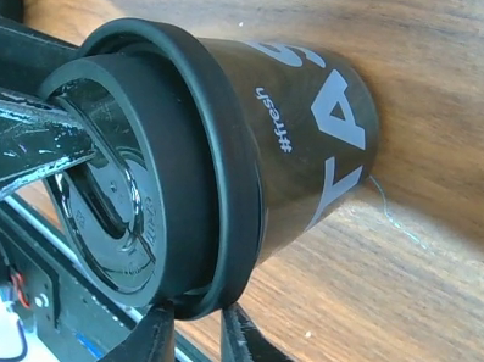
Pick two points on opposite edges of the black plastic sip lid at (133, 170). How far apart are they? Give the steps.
Physical span: about 6.5 cm
Edges: (117, 53), (153, 302)
Span in pixels = sqrt((153 - 117)^2 + (302 - 53)^2) = 252 px
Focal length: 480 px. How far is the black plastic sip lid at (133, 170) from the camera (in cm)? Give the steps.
Depth = focal length * physical span / span in pixels = 480 * 6.5 / 252 = 12.4 cm
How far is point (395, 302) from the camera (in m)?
0.203
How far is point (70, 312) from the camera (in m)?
0.448
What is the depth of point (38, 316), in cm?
49.6
